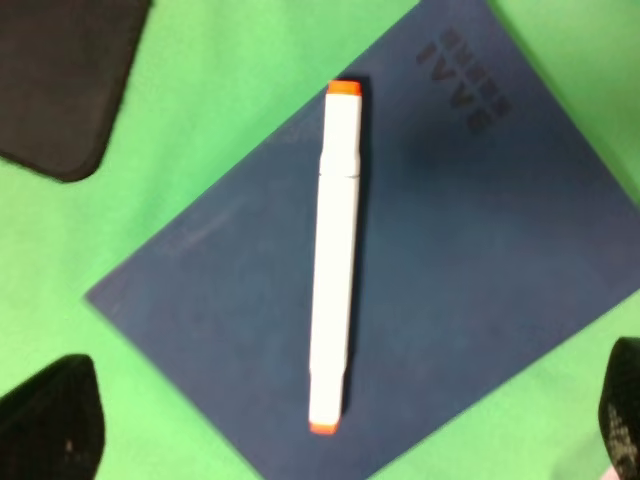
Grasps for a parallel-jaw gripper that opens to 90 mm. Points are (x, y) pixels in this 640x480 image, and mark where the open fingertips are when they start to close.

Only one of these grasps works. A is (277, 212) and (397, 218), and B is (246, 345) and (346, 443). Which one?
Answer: A

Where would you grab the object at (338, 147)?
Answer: [[291, 259], [376, 265]]

